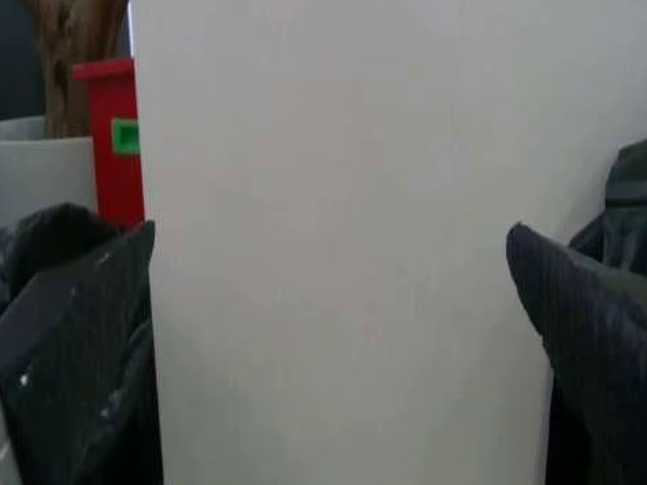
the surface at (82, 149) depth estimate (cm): 72.0
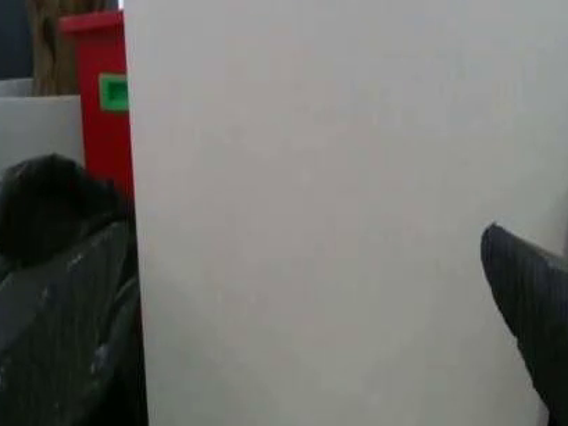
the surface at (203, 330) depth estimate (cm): 51.7
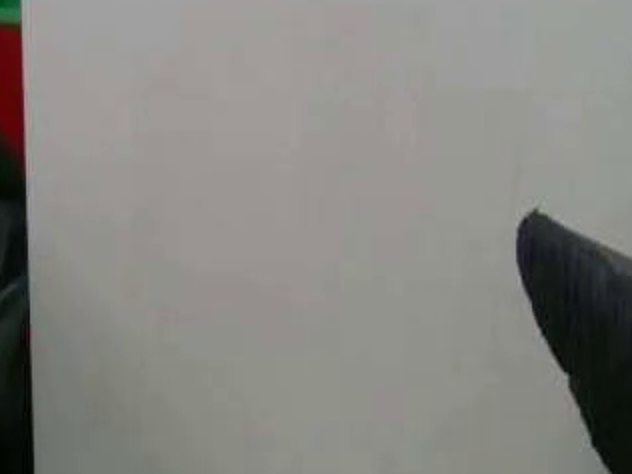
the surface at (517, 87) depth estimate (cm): 40.2
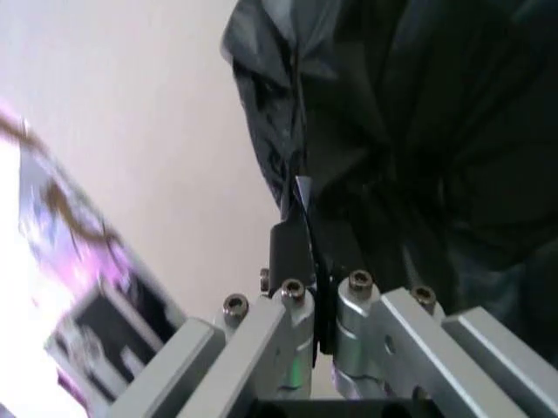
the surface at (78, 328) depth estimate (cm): 93.6
